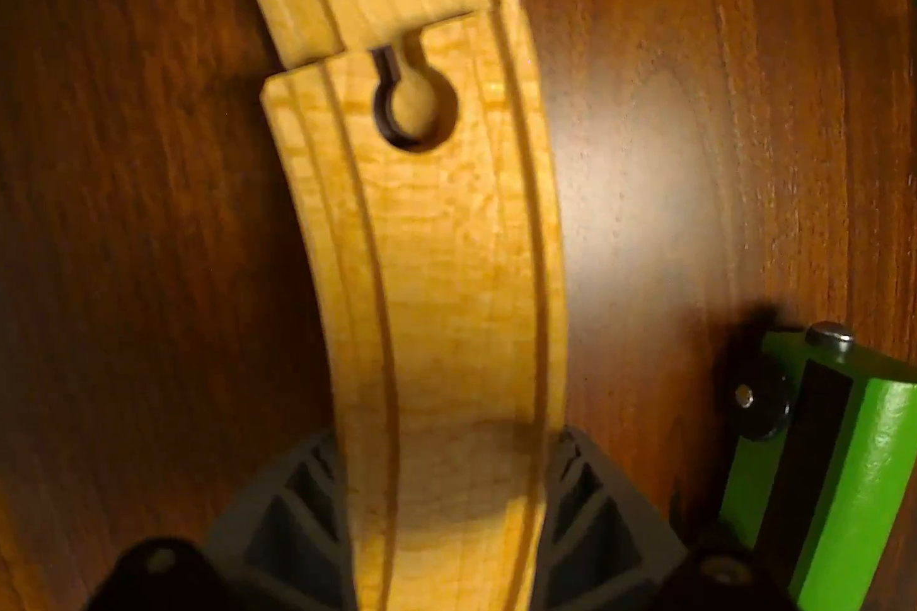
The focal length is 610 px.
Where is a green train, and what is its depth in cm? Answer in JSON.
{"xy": [866, 487], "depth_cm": 10.8}
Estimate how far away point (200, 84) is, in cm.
10.2
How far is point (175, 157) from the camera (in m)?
0.103
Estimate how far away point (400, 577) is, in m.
0.114
